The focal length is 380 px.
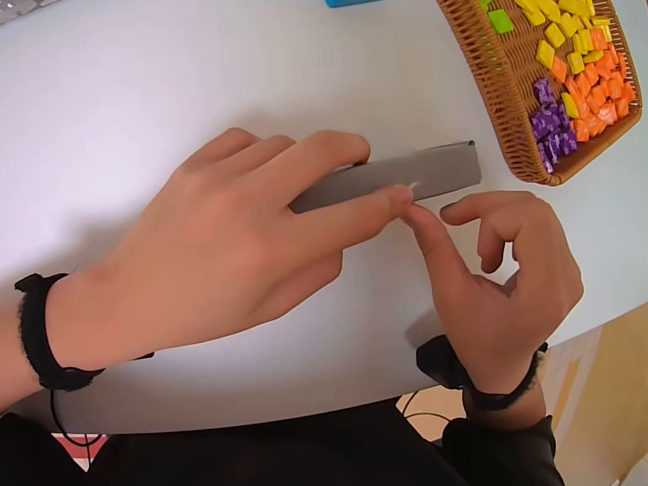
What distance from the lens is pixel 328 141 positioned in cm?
16.4

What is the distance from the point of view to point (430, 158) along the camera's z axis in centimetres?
19.5

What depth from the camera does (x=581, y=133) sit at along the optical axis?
1.012 ft

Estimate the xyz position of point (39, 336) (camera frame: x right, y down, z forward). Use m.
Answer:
(-0.150, 0.051, 0.154)

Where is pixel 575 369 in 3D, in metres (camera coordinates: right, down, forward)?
(1.466, 0.685, 1.705)

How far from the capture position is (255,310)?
0.171 metres

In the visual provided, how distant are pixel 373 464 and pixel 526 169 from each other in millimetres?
287

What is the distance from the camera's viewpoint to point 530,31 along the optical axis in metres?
0.283

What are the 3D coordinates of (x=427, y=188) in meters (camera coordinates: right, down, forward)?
(0.056, -0.029, 0.197)

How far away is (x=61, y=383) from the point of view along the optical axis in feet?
0.553

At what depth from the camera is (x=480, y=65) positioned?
27.2 cm

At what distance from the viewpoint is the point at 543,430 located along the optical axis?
0.327 metres

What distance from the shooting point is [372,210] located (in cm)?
16.1
